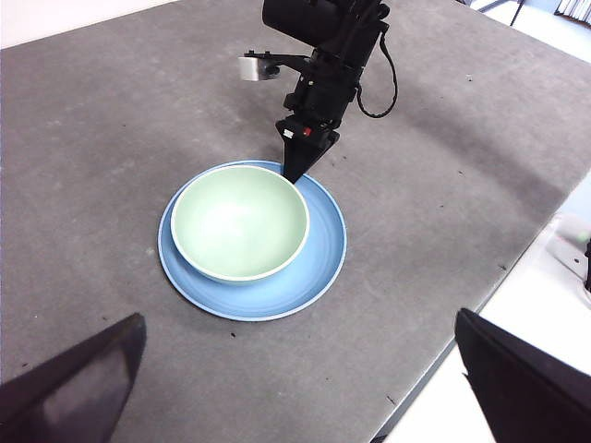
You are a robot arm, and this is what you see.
Could you estimate how far the blue plate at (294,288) is from the camera in cm?
Answer:
44.0 centimeters
The green bowl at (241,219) closer than 28 centimeters to the fingertips?
Answer:
no
how far sideways is the blue plate from the tool tip
In cm, please.
Answer:
left 1.0 centimeters
